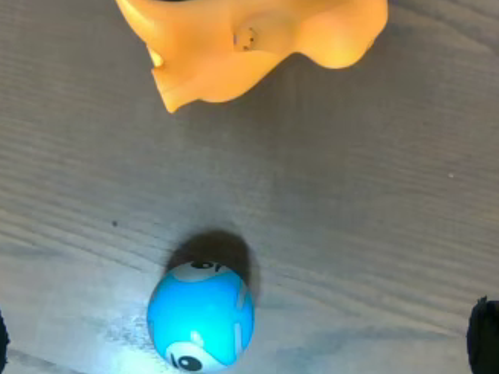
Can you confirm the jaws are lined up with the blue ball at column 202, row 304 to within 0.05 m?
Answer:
No.
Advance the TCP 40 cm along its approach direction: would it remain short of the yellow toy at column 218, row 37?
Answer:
No.
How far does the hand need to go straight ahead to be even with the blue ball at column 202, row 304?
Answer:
It's 4.8 in.
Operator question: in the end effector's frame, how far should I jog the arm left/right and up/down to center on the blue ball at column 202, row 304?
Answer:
Move 0.6 in to the left and 4.3 in down.
